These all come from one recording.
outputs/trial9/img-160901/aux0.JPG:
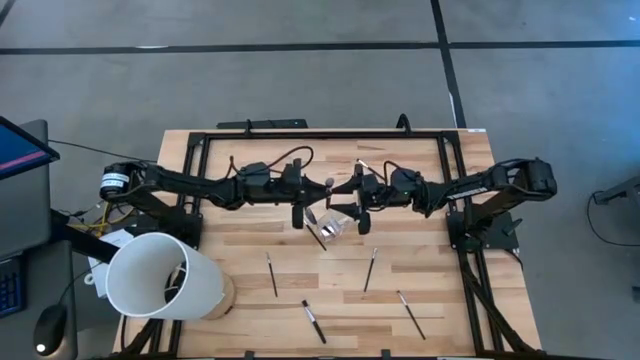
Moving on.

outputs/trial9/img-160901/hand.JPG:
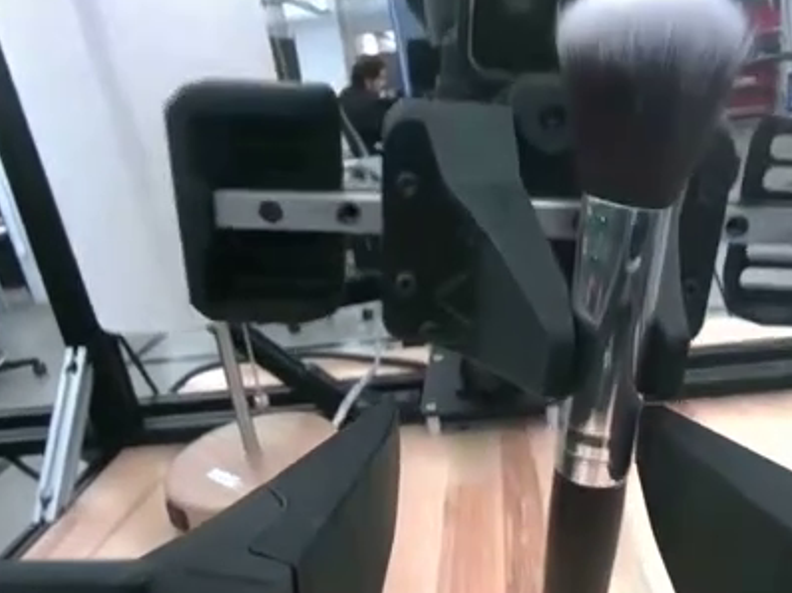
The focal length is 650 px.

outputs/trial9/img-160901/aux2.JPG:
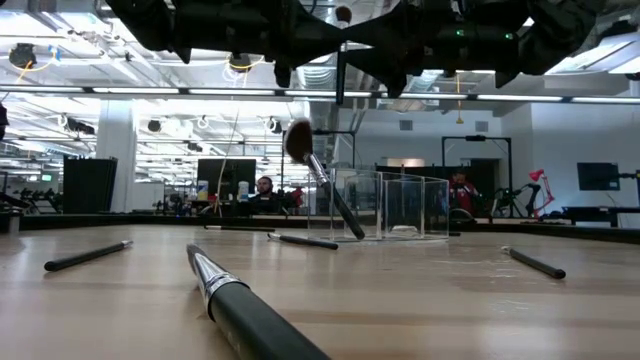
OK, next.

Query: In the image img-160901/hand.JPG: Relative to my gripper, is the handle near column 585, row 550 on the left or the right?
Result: right
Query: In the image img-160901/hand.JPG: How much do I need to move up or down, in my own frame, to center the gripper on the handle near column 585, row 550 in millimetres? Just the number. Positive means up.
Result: -21
